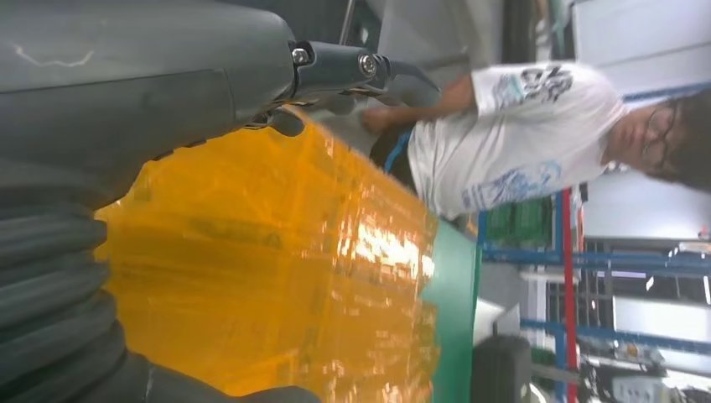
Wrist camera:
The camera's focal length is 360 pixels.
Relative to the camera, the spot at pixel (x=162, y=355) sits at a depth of 234 millimetres.
